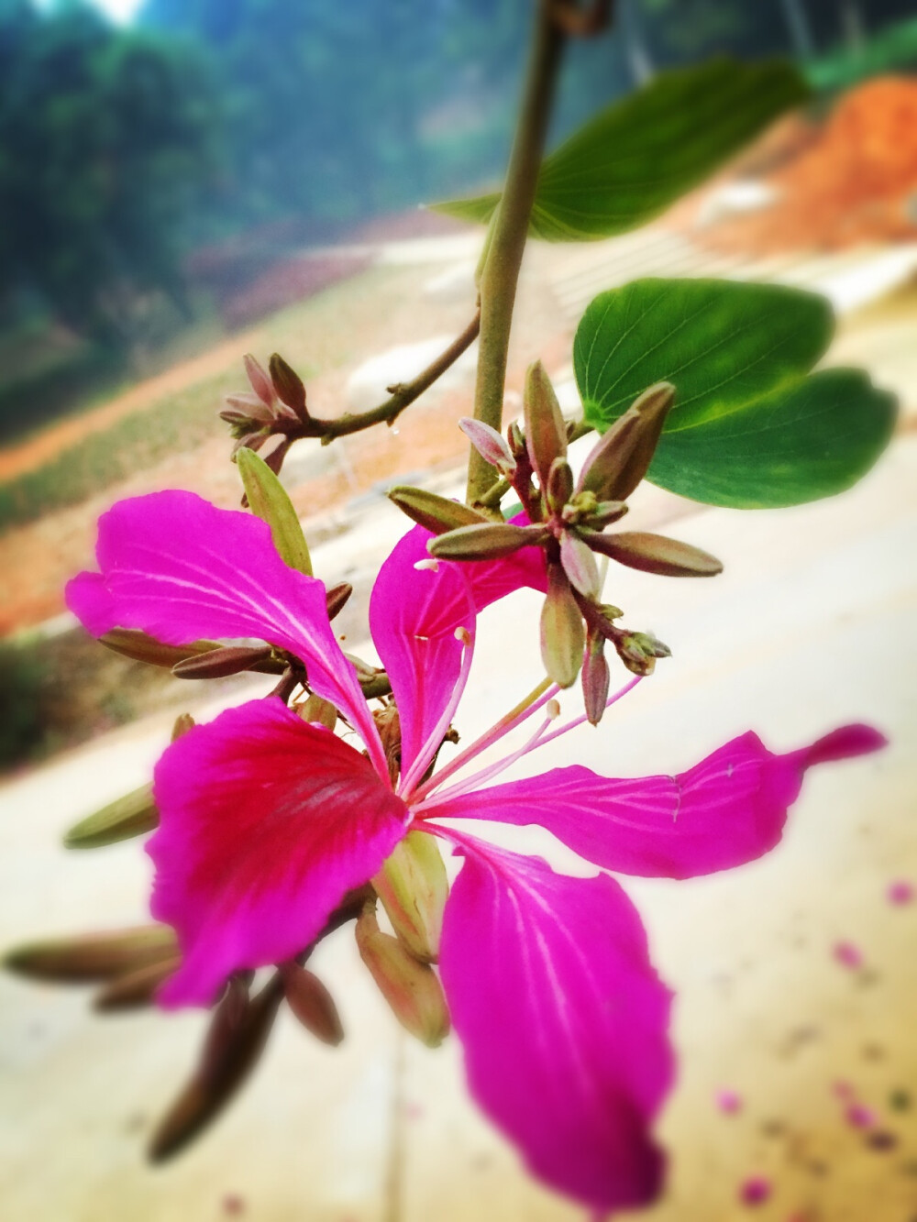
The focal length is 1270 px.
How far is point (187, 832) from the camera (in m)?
0.152
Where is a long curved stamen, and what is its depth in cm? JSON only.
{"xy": [443, 720], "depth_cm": 19.0}
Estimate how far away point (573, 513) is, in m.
0.150
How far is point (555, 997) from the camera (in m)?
0.155
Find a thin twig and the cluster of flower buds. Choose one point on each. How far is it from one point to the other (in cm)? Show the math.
Thin twig: pixel (400, 391), depth ≈ 20.2 cm
Cluster of flower buds: pixel (568, 528), depth ≈ 15.2 cm
Difference across the image ≈ 3.3 cm
Depth difference = 20.2 - 15.2 = 5.0 cm
Distance = √(difference across the image² + depth difference²) = √(3.3² + 5.0²) = 6.0 cm
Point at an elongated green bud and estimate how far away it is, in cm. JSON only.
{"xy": [219, 1067], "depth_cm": 16.8}
